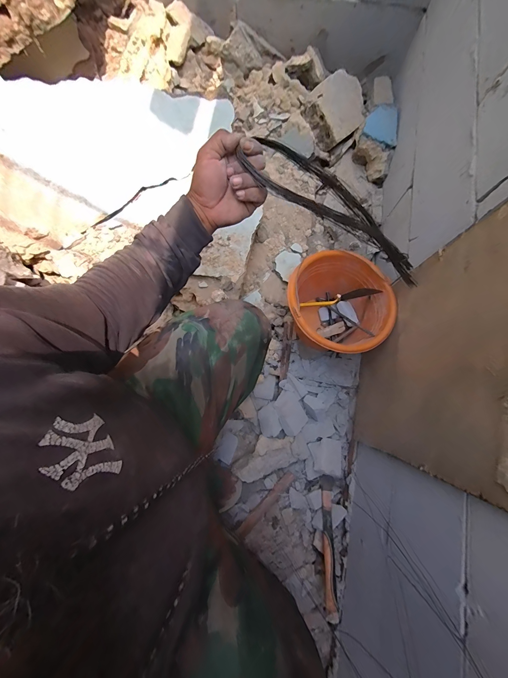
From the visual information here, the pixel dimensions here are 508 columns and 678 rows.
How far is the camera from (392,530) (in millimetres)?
548

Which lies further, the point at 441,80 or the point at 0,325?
the point at 441,80

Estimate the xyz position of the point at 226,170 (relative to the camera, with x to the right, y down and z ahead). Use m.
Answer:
(-0.040, -0.243, 0.394)

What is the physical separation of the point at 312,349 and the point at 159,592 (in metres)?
0.616

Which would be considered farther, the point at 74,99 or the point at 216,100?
the point at 216,100

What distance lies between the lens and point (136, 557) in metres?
0.219

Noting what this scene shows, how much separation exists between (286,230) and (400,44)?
2.400 ft

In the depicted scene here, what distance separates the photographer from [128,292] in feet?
1.280

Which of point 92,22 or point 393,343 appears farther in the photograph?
point 92,22

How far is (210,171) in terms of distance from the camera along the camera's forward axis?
14.82 inches

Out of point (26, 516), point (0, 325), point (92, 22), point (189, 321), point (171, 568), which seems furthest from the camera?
point (92, 22)

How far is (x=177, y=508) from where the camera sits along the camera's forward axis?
311 mm

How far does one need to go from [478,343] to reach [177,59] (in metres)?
1.160

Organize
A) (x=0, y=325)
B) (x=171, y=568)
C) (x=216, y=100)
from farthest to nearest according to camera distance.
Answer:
(x=216, y=100), (x=171, y=568), (x=0, y=325)

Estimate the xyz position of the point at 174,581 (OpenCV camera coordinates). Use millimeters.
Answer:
(-77, 232, 262)

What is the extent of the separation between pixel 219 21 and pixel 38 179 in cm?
87.8

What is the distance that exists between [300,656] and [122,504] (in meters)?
0.412

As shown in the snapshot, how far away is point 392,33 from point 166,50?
71.7 centimetres

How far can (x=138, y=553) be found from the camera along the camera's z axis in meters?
0.222

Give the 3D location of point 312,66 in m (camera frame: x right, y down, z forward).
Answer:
(0.195, -0.915, 0.920)

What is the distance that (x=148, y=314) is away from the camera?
0.427 metres

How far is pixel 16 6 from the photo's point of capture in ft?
1.821

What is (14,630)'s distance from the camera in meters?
0.133
